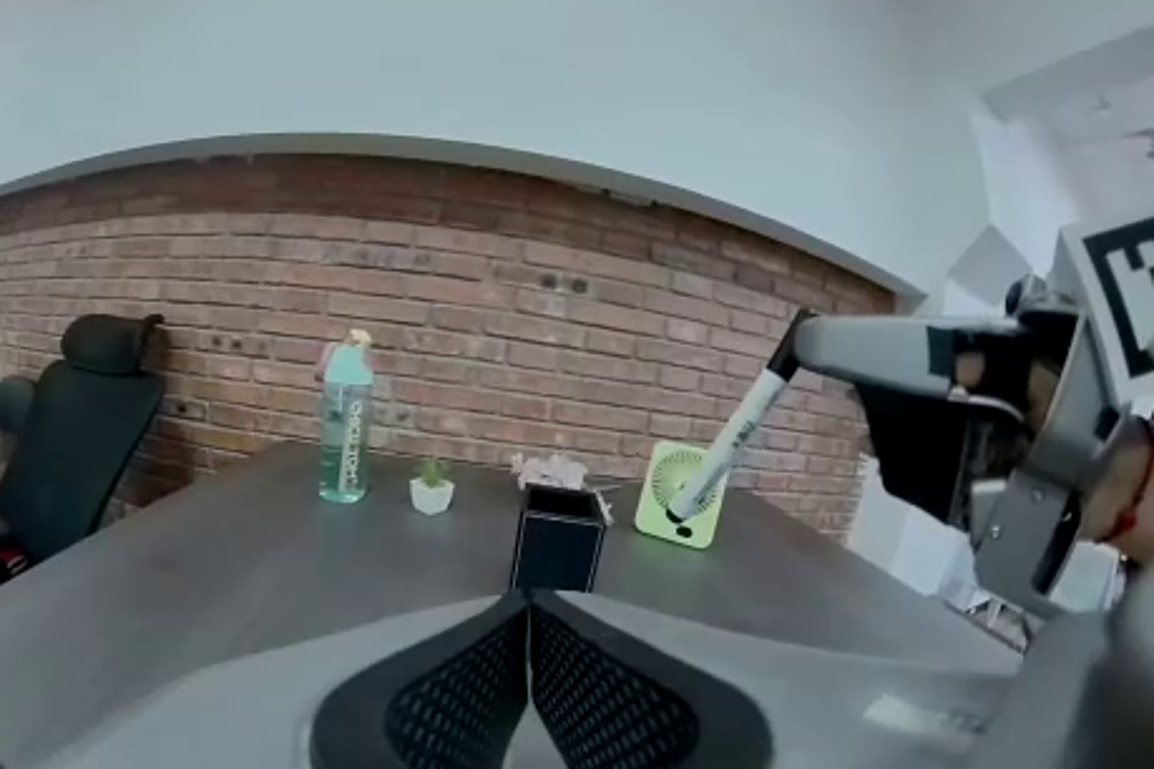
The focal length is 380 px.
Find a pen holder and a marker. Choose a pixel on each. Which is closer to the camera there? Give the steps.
Pen holder: pixel (561, 536), depth: about 37.6 cm
Marker: pixel (730, 441), depth: about 19.6 cm
Depths: 19.6 < 37.6
Closer to the camera: marker
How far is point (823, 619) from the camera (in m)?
0.396
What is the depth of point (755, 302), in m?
0.920
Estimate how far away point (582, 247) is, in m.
0.850
